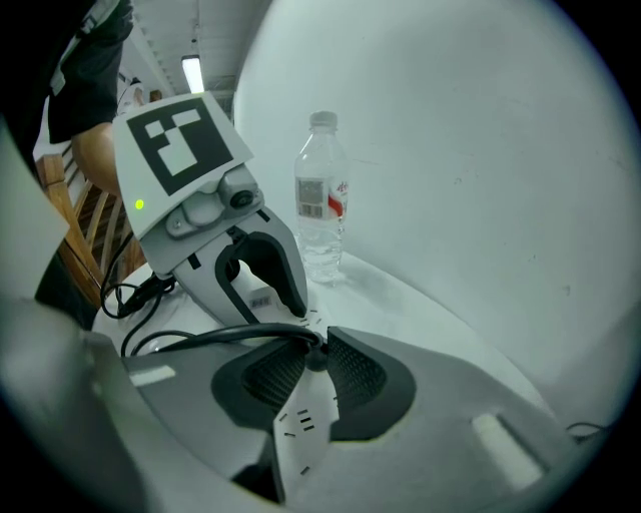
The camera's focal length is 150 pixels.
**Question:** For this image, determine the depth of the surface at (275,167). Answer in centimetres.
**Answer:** about 64.0 cm

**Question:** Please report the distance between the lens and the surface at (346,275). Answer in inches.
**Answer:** about 9.9 in

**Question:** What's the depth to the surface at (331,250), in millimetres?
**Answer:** about 197 mm

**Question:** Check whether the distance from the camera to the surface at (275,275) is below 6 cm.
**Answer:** nope

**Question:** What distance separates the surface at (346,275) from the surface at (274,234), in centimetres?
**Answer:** about 15.7 cm

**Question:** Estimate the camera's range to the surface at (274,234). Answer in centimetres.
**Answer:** about 12.8 cm

